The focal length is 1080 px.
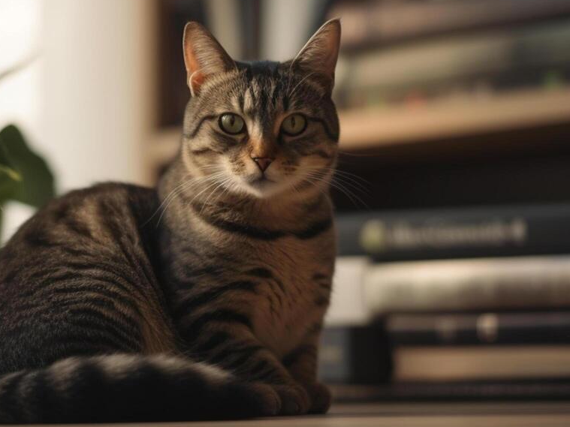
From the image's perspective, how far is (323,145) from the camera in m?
1.08

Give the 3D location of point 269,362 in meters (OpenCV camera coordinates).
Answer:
(-0.01, 0.13, 0.96)

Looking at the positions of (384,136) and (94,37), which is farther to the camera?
(94,37)

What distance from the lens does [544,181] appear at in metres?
1.81

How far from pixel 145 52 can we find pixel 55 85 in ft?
1.19

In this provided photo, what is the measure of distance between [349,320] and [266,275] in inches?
23.2

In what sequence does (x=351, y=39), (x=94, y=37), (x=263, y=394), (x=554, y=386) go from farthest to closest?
(x=94, y=37)
(x=351, y=39)
(x=554, y=386)
(x=263, y=394)

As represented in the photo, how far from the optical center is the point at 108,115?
6.73 feet

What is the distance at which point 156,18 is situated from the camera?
1809 mm

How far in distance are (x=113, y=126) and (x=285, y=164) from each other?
1061 millimetres

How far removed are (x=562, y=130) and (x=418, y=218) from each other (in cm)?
24

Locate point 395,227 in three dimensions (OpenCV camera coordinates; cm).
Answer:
(16, 2, 157)

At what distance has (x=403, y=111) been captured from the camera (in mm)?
1607

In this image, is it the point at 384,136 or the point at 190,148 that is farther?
the point at 384,136

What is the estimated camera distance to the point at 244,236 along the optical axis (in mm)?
1029

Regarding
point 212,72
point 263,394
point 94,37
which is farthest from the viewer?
point 94,37

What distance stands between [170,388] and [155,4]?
115 cm

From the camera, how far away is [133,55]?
6.03ft

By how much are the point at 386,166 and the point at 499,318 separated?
1.57 feet

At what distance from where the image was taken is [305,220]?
1.07 metres

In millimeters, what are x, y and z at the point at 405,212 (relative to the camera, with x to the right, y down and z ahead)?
(174, -1, 1579)

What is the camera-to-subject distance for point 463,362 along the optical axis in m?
1.52

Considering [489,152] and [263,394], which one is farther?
[489,152]
